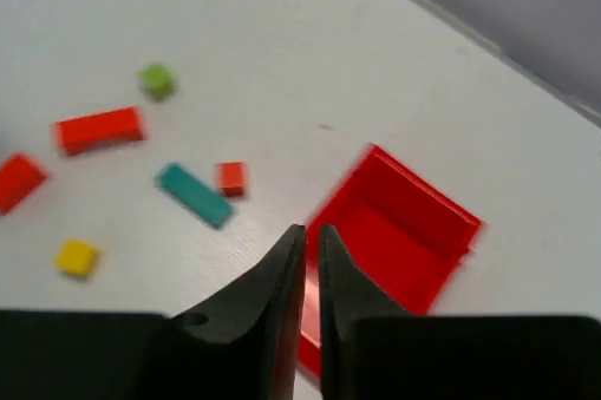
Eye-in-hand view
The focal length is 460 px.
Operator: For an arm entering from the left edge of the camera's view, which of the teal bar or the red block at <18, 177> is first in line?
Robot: The red block.
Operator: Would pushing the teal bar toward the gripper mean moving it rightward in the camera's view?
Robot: Yes.
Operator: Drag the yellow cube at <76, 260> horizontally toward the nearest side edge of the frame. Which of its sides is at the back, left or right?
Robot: Right.
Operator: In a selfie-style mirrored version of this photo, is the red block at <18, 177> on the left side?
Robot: No.
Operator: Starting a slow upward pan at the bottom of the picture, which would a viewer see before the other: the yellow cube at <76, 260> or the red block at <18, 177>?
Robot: The yellow cube.
